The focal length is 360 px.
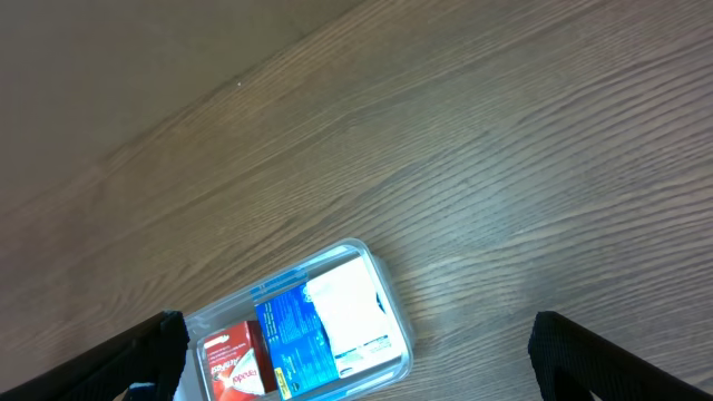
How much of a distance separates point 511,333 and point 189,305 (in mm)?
425

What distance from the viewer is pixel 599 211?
0.362m

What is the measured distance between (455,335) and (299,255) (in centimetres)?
21.2

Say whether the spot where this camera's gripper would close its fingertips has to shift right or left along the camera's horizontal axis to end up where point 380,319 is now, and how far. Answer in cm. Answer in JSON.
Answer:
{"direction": "right", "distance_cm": 2.8}

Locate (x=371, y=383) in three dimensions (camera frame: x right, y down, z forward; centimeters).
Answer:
(1.9, 19.1, 37.3)

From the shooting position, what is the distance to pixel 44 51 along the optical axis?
1.421ft

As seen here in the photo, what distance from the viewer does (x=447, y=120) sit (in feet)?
1.429

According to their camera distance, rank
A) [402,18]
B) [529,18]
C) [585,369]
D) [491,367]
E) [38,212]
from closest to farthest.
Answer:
[585,369]
[491,367]
[529,18]
[402,18]
[38,212]

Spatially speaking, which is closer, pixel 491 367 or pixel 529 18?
pixel 491 367

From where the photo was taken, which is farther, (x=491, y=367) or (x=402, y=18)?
(x=402, y=18)

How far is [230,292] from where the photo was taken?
0.497 metres

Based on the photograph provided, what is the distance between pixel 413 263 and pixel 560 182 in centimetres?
18.0

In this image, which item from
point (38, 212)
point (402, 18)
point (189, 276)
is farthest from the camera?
point (38, 212)

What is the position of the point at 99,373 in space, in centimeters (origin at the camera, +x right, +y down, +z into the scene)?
(-4.7, 3.2, 6.6)

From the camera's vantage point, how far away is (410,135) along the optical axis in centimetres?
44.8

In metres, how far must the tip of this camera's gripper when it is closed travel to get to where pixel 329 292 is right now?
0.311

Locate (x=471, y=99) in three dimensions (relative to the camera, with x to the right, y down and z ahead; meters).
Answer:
(0.141, -0.119, 0.430)

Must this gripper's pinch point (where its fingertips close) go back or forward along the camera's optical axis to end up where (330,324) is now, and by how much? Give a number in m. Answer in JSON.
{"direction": "forward", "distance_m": 0.294}

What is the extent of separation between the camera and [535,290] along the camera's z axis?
0.369 metres

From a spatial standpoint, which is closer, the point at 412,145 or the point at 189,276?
the point at 412,145

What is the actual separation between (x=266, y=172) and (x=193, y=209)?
13.7 cm

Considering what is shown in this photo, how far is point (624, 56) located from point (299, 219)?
1.361 ft

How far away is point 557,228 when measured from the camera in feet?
1.222

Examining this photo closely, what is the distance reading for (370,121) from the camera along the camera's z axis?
1.546 feet

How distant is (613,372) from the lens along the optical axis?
64 millimetres

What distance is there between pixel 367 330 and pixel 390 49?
1.162 ft

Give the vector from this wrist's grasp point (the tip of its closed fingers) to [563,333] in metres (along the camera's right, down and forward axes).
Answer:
(0.047, -0.005, -0.015)
